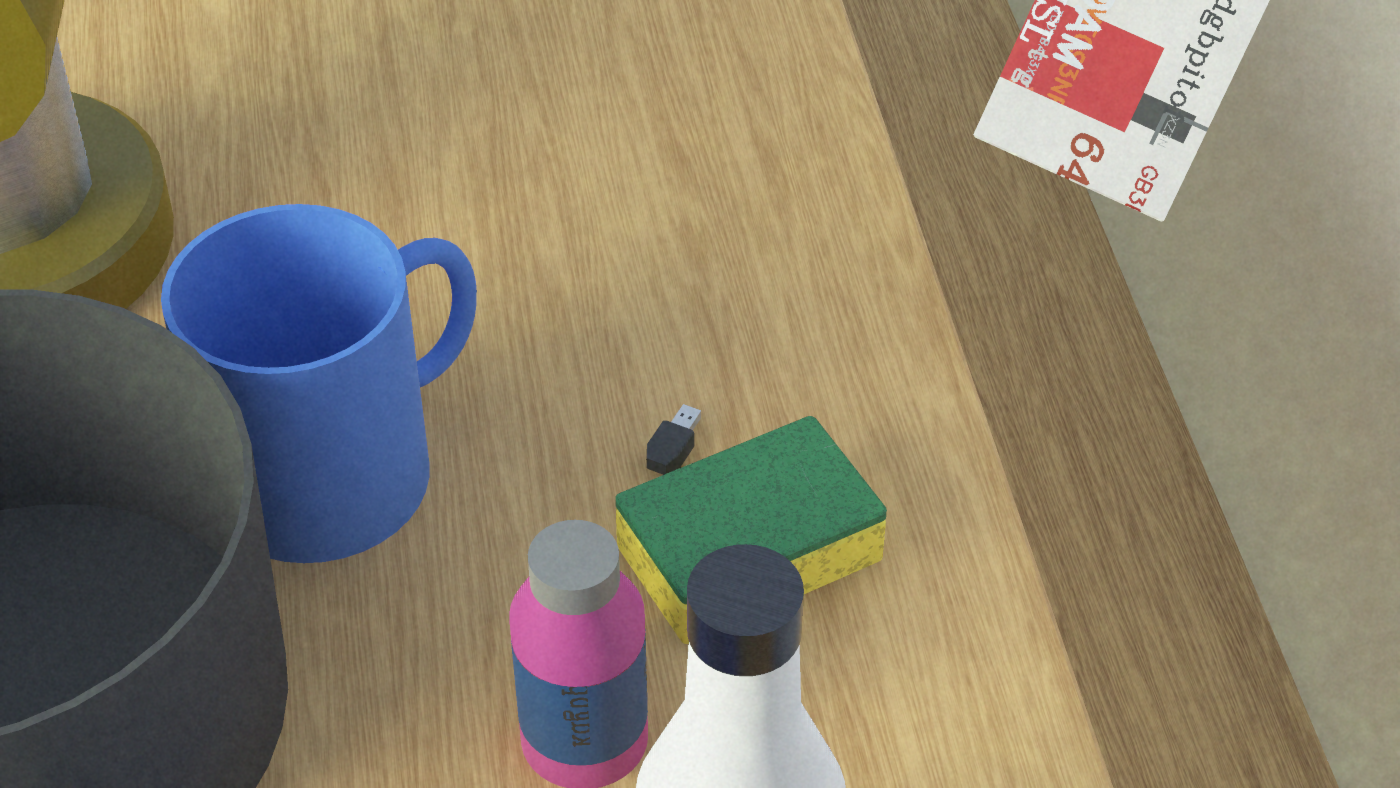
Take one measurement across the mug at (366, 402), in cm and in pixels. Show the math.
Real size ≈ 12.9 cm
Endpoints: (277, 205), (415, 510)
Size in pixels = √((415 - 277)² + (510 - 205)²) = 335 px
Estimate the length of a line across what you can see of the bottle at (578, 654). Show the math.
Real size ≈ 4.4 cm
Endpoints: (513, 657), (645, 651)
Size in pixels = √((645 - 513)² + (657 - 651)²) = 132 px
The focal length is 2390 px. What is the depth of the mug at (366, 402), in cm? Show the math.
Distance from the camera = focal length · real size / size in pixels = 2390 · 12.9 / 335 = 92.0 cm
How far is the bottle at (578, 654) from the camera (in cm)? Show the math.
Distance from the camera = focal length · real size / size in pixels = 2390 · 4.4 / 132 = 79.7 cm
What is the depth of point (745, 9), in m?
1.15
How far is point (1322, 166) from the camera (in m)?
1.47
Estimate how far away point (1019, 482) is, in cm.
175.3
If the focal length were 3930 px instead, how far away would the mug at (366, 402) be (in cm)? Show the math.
Distance from the camera = focal length · real size / size in pixels = 3930 · 12.9 / 335 = 151.3 cm
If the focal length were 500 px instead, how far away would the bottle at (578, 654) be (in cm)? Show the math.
Distance from the camera = focal length · real size / size in pixels = 500 · 4.4 / 132 = 16.7 cm
